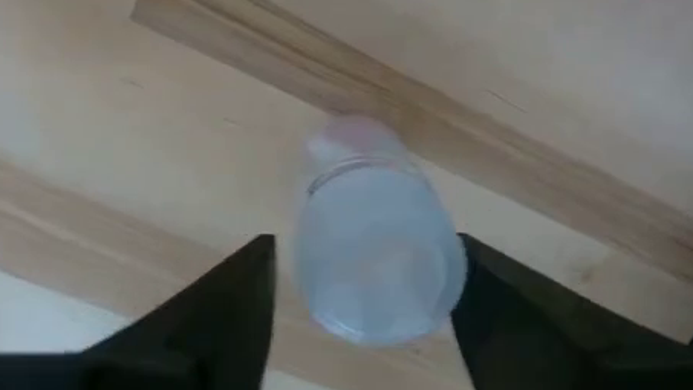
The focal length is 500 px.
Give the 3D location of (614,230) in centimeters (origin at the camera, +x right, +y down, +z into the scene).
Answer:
(8.9, 1.2, 17.1)

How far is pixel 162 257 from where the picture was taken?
0.159 m

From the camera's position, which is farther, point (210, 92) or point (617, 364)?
point (210, 92)

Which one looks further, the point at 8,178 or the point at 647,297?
the point at 647,297

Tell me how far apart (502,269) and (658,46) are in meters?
0.103

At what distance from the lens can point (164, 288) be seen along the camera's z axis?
6.45 inches

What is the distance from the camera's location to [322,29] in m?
0.135

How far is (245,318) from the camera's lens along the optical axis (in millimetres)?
76

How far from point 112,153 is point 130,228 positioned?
0.025 meters

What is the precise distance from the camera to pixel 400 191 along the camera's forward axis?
103 millimetres

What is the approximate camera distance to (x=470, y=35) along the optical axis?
140 mm

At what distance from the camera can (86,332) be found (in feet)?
0.552

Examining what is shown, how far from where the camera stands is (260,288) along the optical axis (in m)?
0.085

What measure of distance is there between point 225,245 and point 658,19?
145 millimetres

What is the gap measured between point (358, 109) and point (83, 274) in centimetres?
10.4

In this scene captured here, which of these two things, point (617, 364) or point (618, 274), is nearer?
point (617, 364)

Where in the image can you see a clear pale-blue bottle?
(378, 253)

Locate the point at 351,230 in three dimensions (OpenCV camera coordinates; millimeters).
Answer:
(1, 7, 100)
